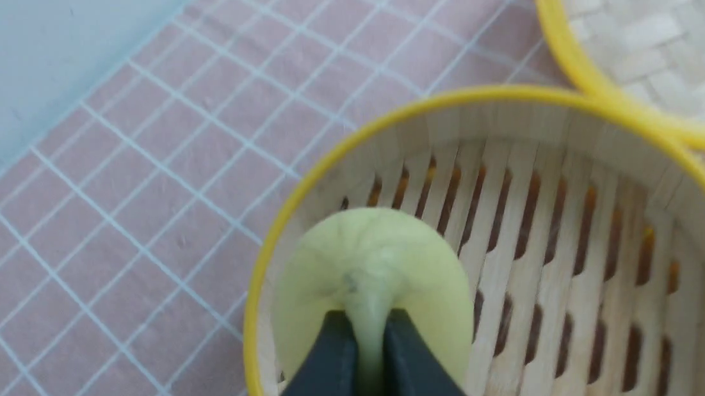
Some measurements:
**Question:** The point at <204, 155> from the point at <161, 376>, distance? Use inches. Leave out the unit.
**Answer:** 6.0

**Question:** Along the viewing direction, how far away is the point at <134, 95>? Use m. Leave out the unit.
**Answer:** 0.451

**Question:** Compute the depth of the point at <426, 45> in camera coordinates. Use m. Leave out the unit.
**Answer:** 0.416

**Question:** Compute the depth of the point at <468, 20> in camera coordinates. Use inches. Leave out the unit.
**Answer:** 16.5

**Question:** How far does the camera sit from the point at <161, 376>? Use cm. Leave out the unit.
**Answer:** 33.3

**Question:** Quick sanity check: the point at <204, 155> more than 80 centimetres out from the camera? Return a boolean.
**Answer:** False

